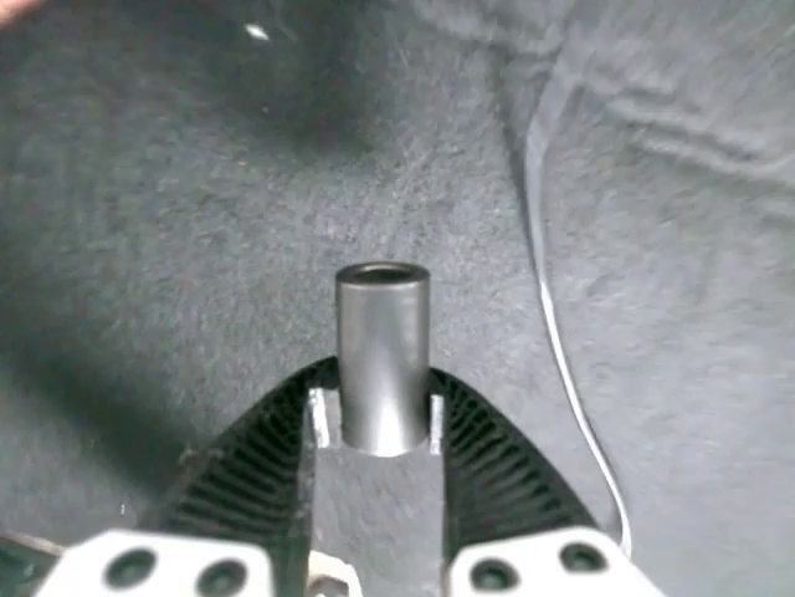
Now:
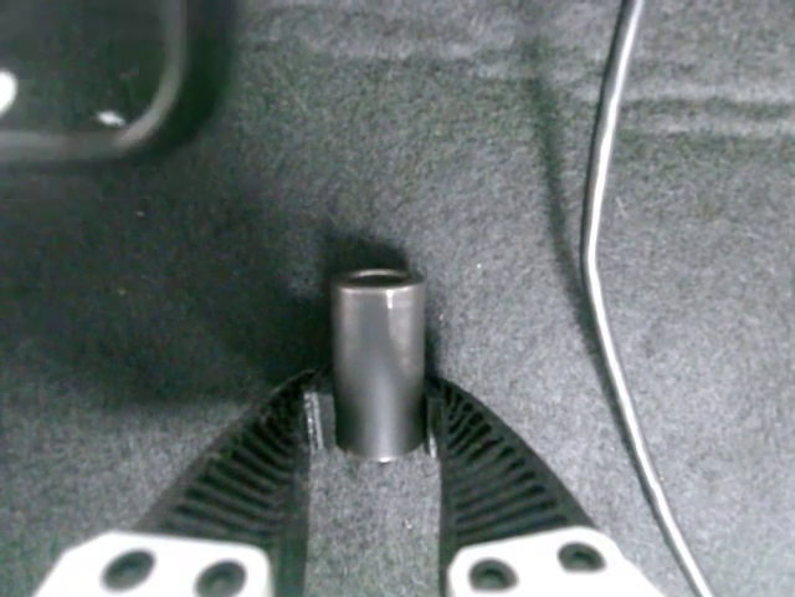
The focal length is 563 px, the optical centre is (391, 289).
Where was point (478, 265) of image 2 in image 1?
[496, 208]
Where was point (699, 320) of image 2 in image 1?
[632, 282]
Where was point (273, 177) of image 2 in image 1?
[368, 106]
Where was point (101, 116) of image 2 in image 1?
[249, 29]
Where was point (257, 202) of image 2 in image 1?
[351, 121]
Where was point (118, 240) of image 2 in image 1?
[242, 122]
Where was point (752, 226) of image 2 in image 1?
[692, 230]
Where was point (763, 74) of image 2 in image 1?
[746, 124]
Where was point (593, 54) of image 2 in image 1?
[630, 76]
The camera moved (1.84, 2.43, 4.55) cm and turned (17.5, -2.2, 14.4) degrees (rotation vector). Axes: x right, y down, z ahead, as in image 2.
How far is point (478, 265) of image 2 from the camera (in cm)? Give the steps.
Same point in image 1: (496, 208)
Lens distortion: small
Without the rotation = (496, 208) rotated by (-17.5, 2.2, -14.4) degrees = (516, 353)
Shift in y = 353 - 265 = 88 px
Pixels from centre = 353 - 289 = 64 px
Depth = (focal length * move down - pixels from centre * move ahead) / shift = (563 * 2.43 - 64 * 4.55) / 88 = (1368.09 - 291.2) / 88 = 1076.89 / 88 = 12.2 cm
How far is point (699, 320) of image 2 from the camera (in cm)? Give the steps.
Same point in image 1: (632, 282)
Lens distortion: small
Without the rotation = (632, 282) rotated by (-17.5, 2.2, -14.4) degrees = (677, 391)
Shift in y = 391 - 320 = 71 px
Pixels from centre = 391 - 289 = 102 px
Depth = (focal length * move down - pixels from centre * move ahead) / shift = (563 * 2.43 - 102 * 4.55) / 71 = (1368.09 - 464.1) / 71 = 903.99 / 71 = 12.7 cm
